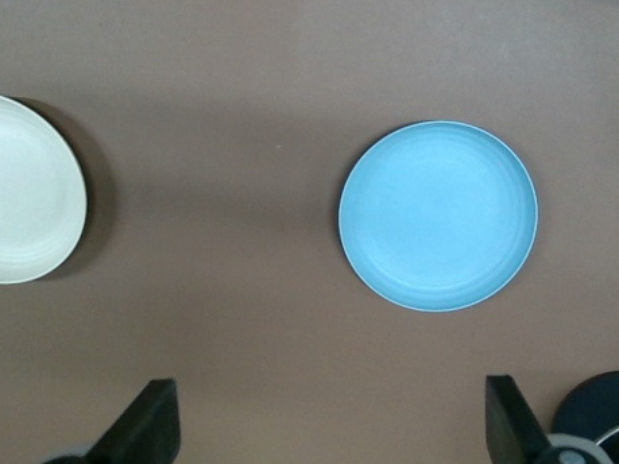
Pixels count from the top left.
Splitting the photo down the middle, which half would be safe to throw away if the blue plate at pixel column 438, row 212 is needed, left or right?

Left.

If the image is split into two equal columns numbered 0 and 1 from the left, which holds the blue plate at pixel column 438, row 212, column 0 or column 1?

Column 1.

